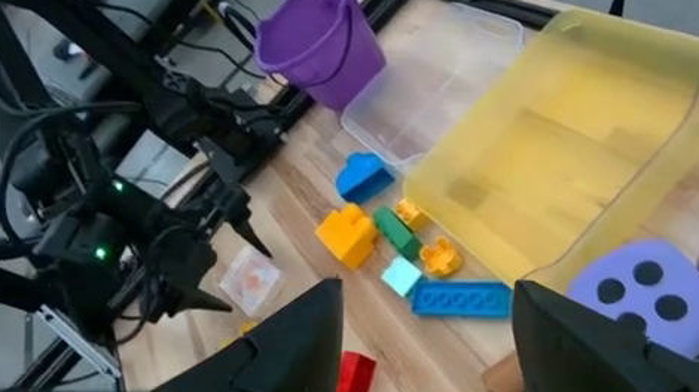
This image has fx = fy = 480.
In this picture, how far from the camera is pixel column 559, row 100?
Pixel column 559, row 100 sits about 0.506 meters away.
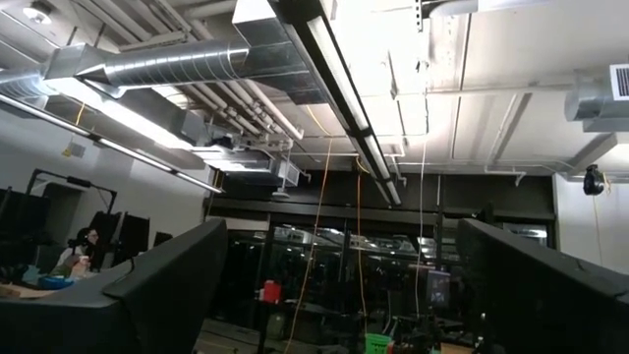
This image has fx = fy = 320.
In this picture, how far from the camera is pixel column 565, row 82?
Pixel column 565, row 82 sits about 2.485 meters away.
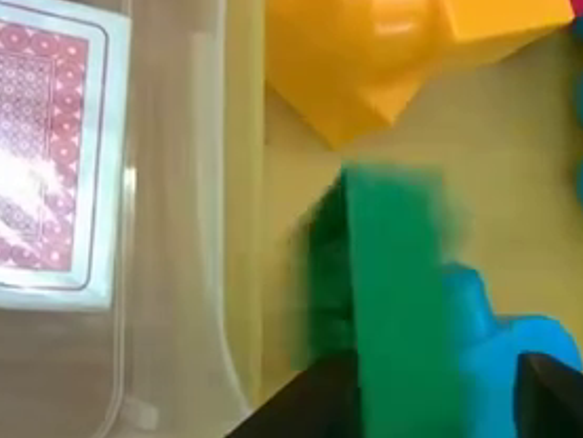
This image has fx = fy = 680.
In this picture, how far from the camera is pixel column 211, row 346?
Pixel column 211, row 346 sits about 0.183 meters away.
